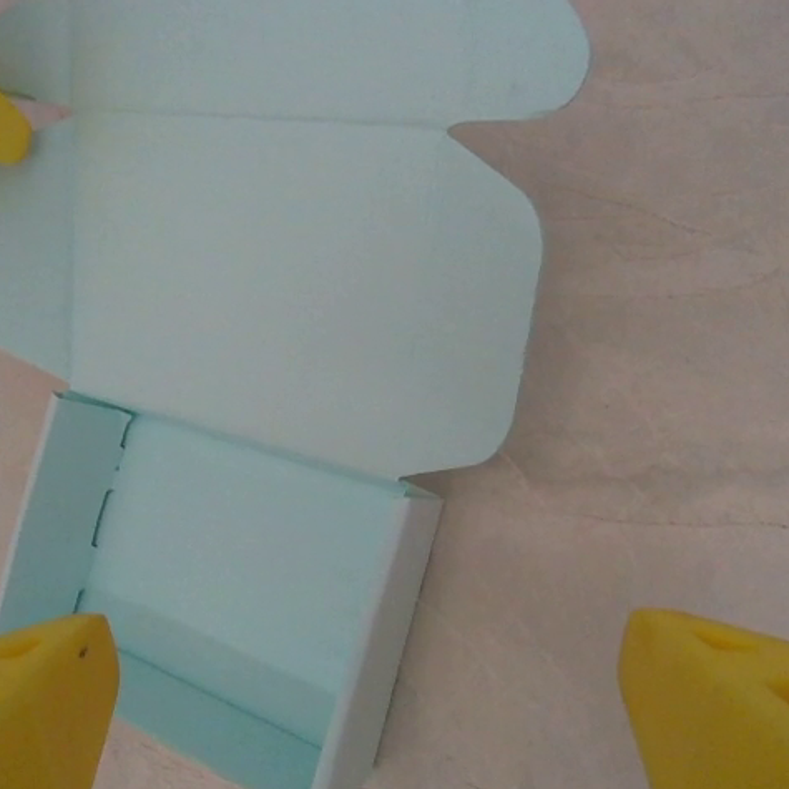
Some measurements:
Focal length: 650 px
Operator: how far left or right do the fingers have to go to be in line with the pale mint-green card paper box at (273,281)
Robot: 2.9 cm to the left
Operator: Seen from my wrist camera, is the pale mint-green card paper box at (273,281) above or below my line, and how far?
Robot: 1.5 cm up
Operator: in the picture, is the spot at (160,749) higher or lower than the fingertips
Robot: lower
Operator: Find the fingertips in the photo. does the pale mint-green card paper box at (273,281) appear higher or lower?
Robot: higher
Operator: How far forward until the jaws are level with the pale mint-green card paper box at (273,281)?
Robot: 13.6 cm
